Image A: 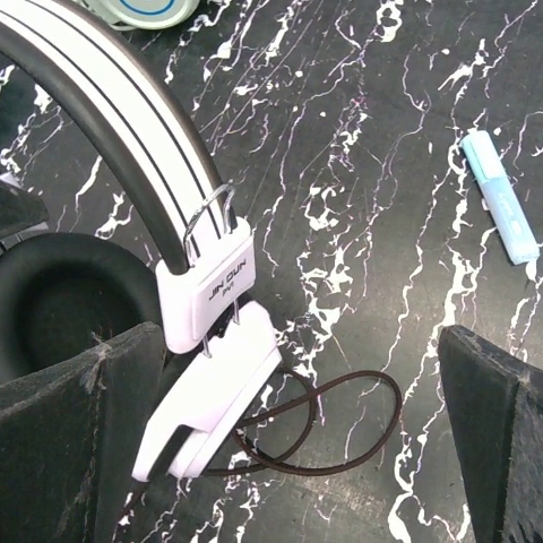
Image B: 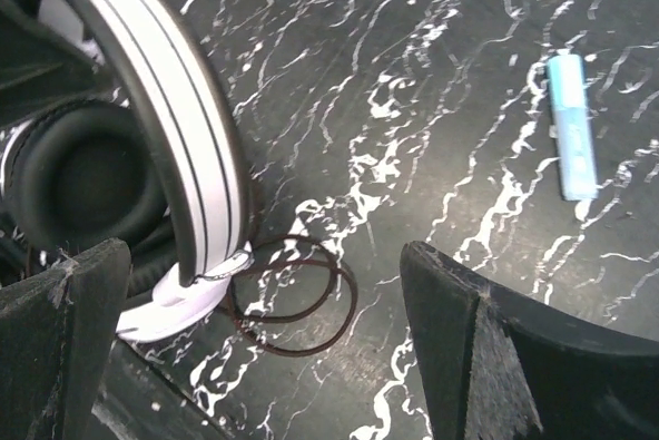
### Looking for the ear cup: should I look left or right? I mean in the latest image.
Left.

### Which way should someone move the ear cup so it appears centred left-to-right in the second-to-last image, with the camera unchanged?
Right.

